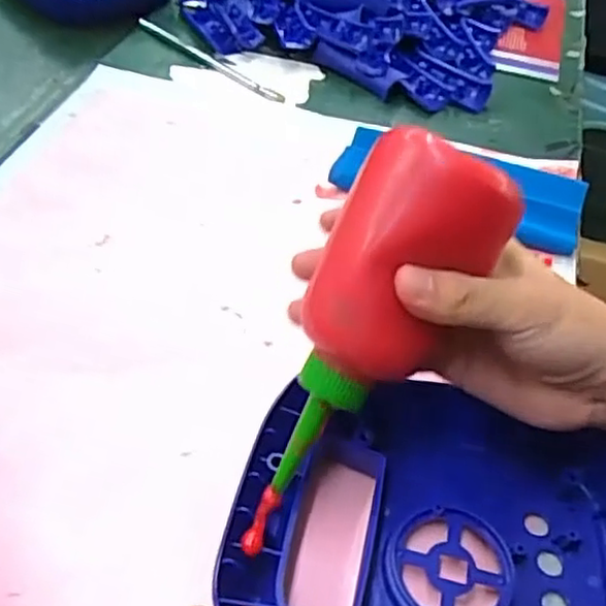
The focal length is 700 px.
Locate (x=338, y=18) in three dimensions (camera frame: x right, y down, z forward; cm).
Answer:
(3.1, -25.4, 61.4)

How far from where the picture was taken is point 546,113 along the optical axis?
604 mm

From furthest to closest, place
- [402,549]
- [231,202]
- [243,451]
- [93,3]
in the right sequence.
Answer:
[93,3], [231,202], [243,451], [402,549]

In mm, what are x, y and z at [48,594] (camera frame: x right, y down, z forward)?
(-109, 124, 304)

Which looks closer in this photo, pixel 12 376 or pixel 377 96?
pixel 12 376

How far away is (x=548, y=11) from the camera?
71.0 cm

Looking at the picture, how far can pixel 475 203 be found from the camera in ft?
0.88

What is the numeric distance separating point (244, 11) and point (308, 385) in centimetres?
47.4

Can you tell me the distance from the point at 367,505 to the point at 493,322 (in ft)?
0.39

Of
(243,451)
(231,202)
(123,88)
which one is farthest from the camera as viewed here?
(123,88)

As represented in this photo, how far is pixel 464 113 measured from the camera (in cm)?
58.9

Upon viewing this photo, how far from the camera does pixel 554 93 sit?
63.0 cm

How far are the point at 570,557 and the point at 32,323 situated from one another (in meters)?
0.30

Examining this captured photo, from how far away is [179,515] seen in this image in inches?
13.05

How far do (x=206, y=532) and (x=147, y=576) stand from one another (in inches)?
1.24

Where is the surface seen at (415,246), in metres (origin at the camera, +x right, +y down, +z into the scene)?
(0.043, -0.022, 0.269)

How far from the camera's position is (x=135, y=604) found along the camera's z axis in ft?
1.00

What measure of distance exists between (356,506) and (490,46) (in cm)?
49.3

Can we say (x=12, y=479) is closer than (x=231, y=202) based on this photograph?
Yes

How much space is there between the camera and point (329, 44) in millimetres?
610

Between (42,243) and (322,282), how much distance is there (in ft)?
0.80

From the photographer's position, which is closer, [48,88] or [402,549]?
[402,549]

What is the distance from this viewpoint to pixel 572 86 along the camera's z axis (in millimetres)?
633
